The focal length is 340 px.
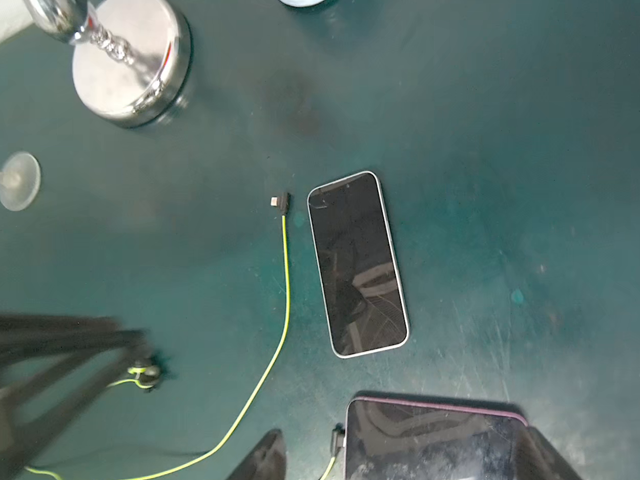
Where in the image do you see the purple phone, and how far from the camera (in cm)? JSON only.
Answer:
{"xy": [431, 461], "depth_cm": 25.9}

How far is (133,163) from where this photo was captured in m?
0.466

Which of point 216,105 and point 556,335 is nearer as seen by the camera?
point 556,335

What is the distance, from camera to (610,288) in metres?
0.221

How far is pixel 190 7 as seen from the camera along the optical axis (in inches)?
18.40

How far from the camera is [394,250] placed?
11.92 inches

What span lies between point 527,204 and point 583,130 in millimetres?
72

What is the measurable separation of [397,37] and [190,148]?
25.2 centimetres

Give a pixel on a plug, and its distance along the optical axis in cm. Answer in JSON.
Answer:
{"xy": [337, 438], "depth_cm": 29.9}

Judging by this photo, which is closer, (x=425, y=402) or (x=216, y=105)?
(x=425, y=402)

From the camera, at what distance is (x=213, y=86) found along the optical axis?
0.430 m

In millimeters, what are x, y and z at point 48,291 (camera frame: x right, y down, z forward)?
(-315, 60, 492)

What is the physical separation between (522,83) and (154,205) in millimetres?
403

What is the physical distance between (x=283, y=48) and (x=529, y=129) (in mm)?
270

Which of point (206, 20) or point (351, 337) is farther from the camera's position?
point (206, 20)

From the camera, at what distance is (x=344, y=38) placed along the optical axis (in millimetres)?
364

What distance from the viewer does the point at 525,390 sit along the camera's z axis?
0.237 metres

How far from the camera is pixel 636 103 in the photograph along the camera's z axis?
232mm

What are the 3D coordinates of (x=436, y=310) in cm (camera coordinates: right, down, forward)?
(10.1, 5.6, 27.8)
